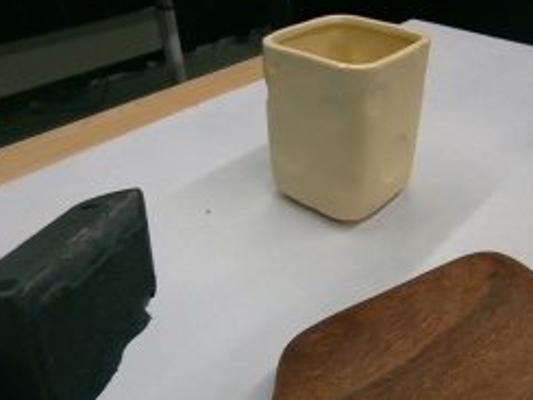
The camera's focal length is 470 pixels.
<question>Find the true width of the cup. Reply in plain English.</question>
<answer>Edge to edge, the cup spans 9.7 cm.</answer>
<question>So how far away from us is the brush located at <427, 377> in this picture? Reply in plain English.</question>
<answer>In camera coordinates, the brush located at <427, 377> has a depth of 17.8 cm.</answer>
